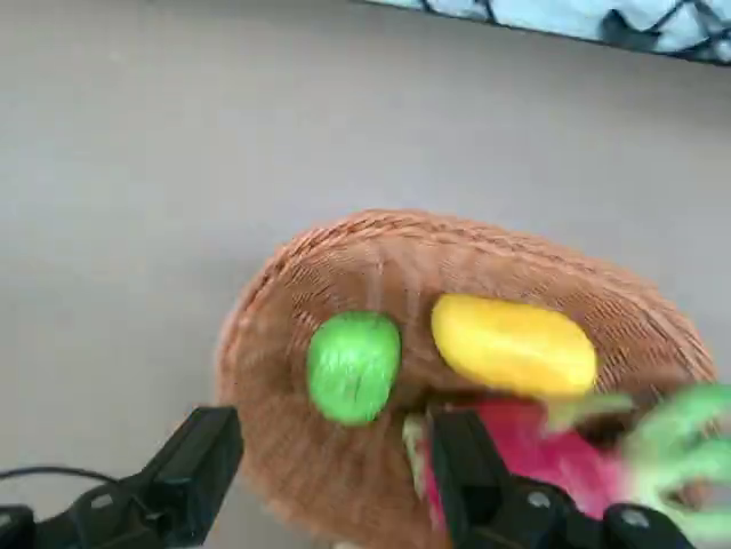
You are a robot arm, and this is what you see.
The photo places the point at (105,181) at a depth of 361 mm.
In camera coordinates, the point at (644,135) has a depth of 344 mm.
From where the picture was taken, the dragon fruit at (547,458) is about 256 mm away.
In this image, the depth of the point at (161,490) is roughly 96 mm.
